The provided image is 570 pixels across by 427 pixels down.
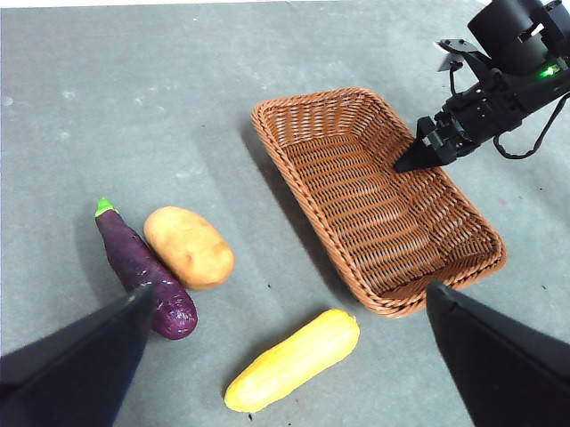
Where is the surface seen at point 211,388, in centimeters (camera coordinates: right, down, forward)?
(-6.9, 15.0, 34.9)

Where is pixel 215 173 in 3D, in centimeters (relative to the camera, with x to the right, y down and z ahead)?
(-9.4, -5.1, 49.5)

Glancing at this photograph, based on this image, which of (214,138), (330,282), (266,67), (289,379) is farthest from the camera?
(266,67)

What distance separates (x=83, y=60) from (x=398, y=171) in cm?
45.4

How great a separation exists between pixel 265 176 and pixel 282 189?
2.8 centimetres

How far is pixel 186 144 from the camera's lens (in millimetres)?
512

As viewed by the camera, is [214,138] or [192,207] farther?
[214,138]

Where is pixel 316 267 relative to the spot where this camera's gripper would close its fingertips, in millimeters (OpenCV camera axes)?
(28, 32, 315)

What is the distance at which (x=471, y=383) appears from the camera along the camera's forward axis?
0.11m

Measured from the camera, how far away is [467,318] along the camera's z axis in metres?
0.11

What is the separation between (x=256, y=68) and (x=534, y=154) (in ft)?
1.56

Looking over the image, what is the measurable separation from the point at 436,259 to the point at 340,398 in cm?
20.4

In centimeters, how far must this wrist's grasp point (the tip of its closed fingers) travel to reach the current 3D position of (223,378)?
26.0

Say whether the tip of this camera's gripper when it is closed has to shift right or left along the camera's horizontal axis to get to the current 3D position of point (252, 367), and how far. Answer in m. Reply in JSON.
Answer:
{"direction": "left", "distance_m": 0.033}

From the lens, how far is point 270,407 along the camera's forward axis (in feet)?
1.15

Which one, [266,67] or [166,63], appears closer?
[166,63]

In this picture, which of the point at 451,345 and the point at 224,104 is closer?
the point at 451,345

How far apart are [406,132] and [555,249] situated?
260 mm

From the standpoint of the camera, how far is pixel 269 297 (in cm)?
41.3

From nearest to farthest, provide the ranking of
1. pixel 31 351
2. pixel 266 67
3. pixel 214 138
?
pixel 31 351 < pixel 214 138 < pixel 266 67

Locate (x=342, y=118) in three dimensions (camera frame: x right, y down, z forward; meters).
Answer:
(0.071, -0.134, 0.565)

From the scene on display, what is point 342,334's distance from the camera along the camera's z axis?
14.18 inches

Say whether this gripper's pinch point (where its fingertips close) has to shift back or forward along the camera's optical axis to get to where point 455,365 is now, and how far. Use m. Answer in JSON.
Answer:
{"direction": "back", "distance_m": 0.019}

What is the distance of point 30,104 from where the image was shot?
491 millimetres

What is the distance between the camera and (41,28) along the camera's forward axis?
57.9cm

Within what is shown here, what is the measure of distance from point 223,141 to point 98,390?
45.5 cm

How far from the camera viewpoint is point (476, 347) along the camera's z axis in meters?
0.10
